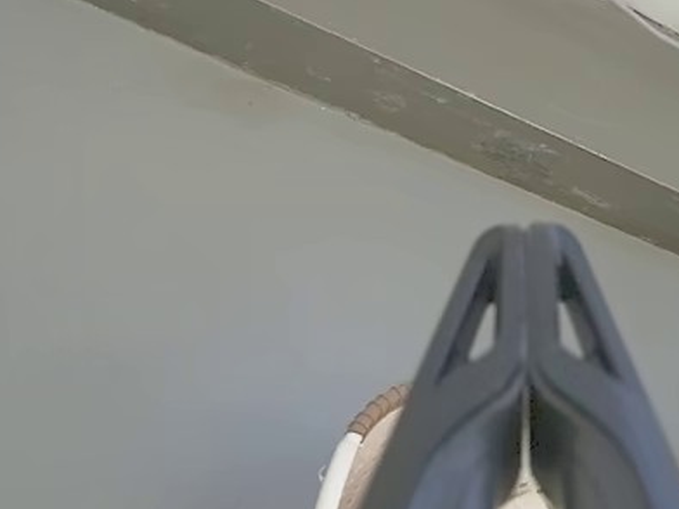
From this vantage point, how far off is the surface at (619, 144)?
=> I'd say 0.790 m.
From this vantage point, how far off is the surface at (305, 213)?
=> I'd say 0.699 m.
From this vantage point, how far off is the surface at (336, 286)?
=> I'd say 0.664 m.
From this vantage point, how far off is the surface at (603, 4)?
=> I'd say 0.965 m.
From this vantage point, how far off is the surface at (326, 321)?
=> I'd say 0.643 m.
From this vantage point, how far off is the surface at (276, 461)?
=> I'd say 0.565 m.
